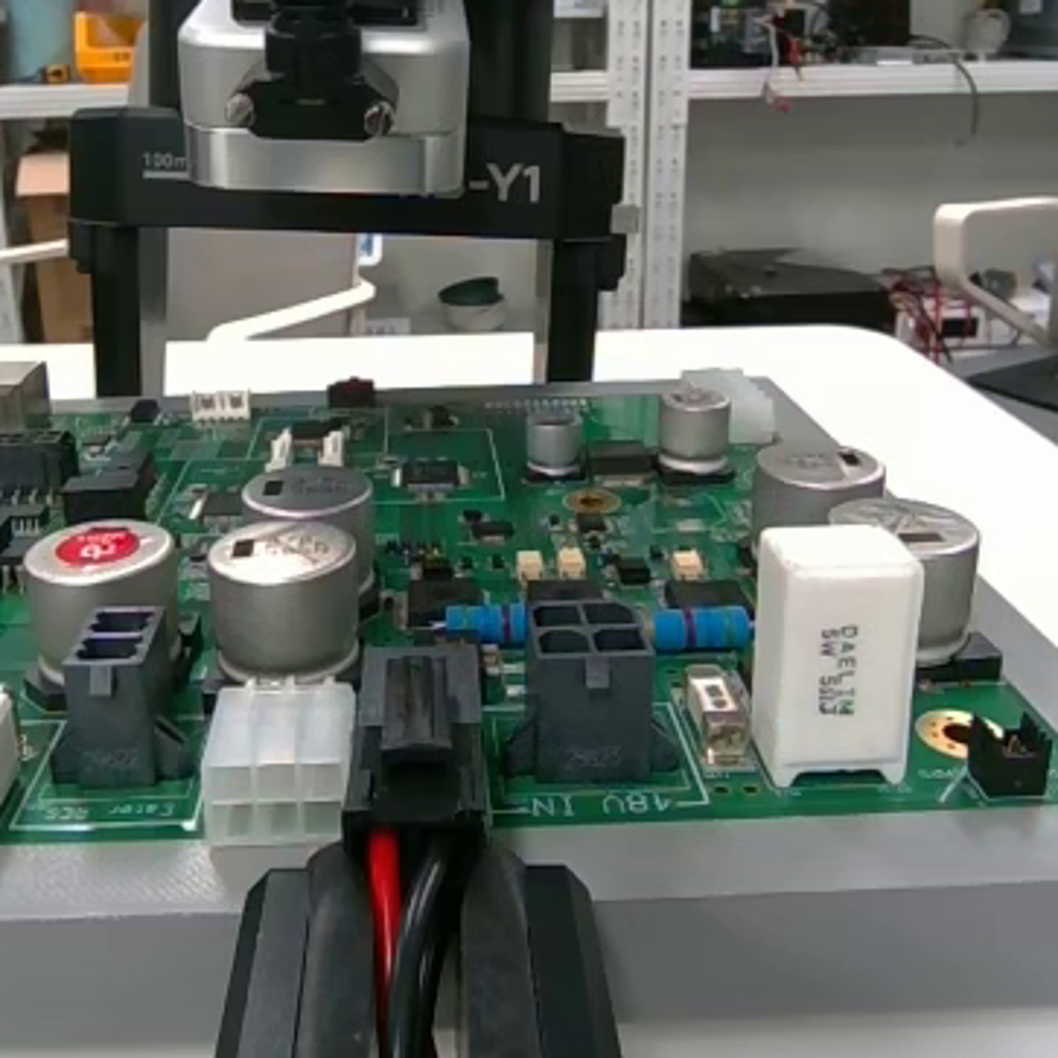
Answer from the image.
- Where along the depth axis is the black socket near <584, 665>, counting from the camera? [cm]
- 11.9 centimeters
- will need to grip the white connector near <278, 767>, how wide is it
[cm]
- 1.4 centimeters
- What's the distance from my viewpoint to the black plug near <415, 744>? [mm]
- 108 millimeters
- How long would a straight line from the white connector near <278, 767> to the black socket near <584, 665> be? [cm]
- 3.3 centimeters
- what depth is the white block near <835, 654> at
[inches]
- 4.6 inches
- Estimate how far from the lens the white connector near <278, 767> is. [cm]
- 11.1 centimeters
